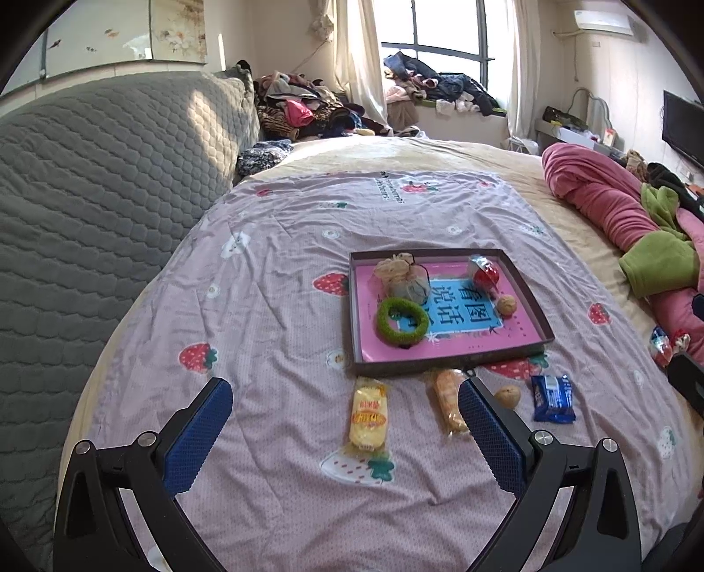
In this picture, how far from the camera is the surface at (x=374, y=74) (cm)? Approximately 177.9cm.
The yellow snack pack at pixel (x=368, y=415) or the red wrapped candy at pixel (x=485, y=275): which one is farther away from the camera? Looks like the red wrapped candy.
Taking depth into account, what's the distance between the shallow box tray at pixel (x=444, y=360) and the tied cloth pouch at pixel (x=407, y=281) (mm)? Best guess: 146mm.
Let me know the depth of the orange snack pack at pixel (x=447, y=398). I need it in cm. Depth: 28.6cm.
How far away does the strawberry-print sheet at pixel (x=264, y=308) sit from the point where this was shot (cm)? The depth is 43.0cm.
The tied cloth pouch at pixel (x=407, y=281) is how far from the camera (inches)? That's 16.5in.
